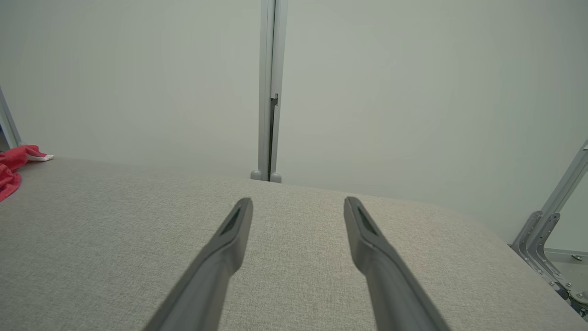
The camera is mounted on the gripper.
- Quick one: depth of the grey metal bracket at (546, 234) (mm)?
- 788 millimeters
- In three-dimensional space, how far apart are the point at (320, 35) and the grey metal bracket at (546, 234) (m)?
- 1.064 meters
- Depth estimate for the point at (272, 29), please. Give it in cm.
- 62.7 centimeters
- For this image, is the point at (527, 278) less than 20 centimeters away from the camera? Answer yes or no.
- no
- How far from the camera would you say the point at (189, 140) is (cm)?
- 78.6 centimeters
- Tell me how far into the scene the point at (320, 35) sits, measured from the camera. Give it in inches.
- 24.3 inches
